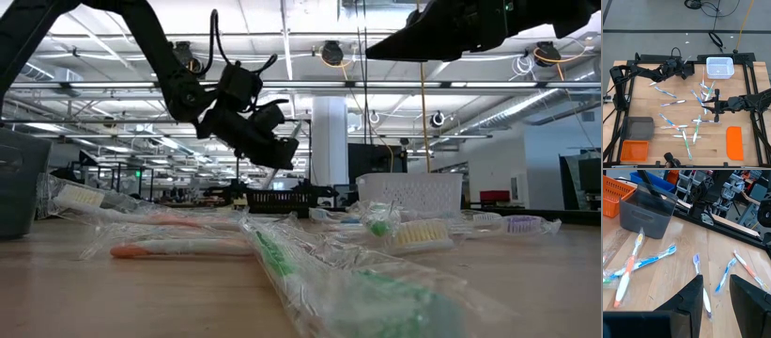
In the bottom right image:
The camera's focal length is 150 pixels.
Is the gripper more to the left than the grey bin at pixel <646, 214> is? No
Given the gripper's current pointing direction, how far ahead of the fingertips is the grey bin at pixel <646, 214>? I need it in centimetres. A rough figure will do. I'd say 31 cm.
